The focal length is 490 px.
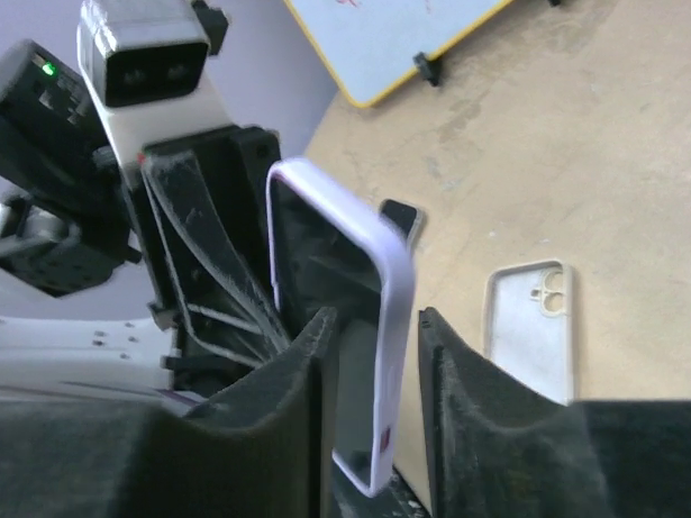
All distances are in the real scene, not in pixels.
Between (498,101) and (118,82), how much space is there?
380mm

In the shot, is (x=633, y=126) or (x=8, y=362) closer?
(x=633, y=126)

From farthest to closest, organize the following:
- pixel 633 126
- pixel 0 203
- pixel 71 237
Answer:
pixel 633 126, pixel 0 203, pixel 71 237

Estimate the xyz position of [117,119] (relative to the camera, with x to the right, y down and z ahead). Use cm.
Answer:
(-10.0, -6.1, 22.3)

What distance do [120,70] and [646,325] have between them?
0.333 m

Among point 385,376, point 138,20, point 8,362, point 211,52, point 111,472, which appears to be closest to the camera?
point 111,472

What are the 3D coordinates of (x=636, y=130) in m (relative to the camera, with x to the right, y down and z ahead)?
(0.225, -0.099, 0.360)

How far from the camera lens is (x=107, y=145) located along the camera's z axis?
0.915 feet

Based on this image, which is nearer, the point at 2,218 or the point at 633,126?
the point at 2,218

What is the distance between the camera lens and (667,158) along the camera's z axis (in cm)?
33.4

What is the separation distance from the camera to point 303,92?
75.6 centimetres

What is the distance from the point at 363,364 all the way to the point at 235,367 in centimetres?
36.1

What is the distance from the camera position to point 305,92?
2.482 feet

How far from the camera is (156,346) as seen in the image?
498 millimetres

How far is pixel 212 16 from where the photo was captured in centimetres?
21.1

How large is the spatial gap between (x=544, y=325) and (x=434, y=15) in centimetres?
35.6

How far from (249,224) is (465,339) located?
0.249 meters

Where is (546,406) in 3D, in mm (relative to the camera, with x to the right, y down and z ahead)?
(31, 23, 73)

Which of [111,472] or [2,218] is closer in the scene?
[111,472]

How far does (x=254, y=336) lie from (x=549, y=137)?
0.322 m

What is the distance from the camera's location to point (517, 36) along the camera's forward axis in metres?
0.491

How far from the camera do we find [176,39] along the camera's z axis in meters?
0.199

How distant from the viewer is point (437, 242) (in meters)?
0.486
